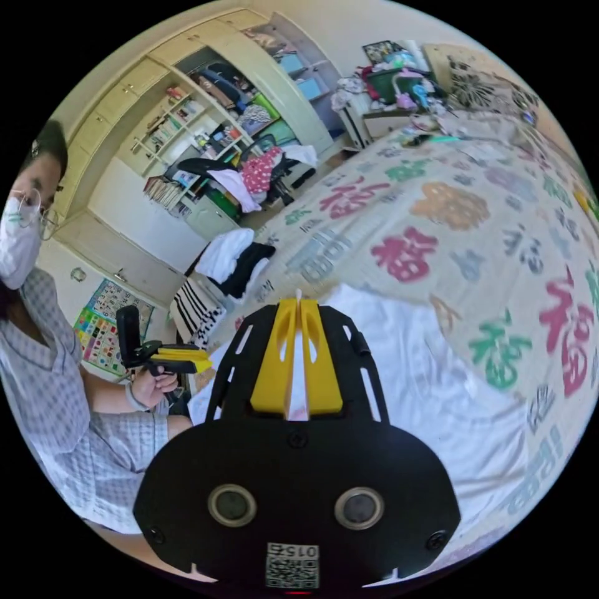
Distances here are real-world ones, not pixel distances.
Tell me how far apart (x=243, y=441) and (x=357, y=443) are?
0.035 meters

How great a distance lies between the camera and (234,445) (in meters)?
0.041

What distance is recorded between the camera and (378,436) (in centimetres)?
4.4

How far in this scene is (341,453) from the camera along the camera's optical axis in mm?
41

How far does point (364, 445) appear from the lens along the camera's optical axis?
42 millimetres

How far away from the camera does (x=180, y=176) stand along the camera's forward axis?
1.517 meters

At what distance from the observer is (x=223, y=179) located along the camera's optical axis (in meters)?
0.805

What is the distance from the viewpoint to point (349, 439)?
0.044 m

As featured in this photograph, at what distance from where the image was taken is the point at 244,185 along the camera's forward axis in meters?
0.845

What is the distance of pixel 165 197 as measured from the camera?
143.2 centimetres

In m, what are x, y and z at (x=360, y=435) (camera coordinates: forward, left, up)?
(0.045, -0.019, -0.041)

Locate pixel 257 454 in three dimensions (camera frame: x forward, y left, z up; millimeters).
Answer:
(40, 13, -44)

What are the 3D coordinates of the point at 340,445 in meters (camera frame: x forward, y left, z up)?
(0.043, -0.012, -0.043)
